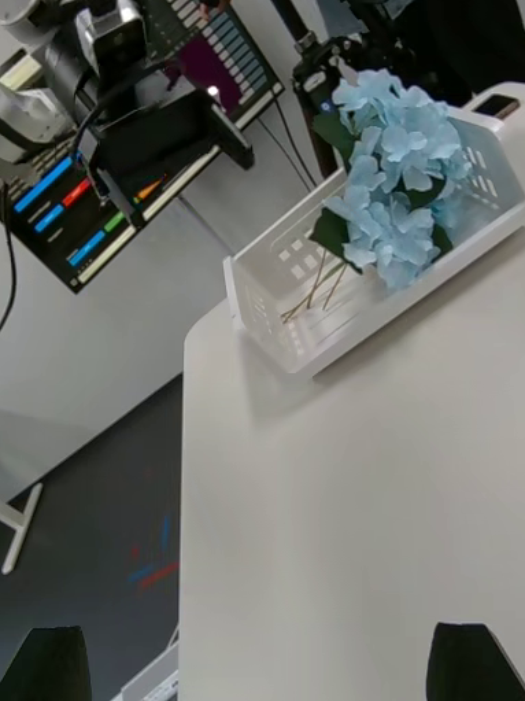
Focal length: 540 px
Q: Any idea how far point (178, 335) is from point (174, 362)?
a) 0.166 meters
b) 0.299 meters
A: a
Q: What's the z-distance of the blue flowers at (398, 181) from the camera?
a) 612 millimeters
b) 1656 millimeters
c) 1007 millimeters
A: a
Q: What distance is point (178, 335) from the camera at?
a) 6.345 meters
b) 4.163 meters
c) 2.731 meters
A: c
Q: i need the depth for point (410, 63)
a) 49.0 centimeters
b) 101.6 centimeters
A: b
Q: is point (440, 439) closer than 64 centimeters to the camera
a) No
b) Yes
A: b
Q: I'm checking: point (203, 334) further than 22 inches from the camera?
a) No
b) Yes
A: b
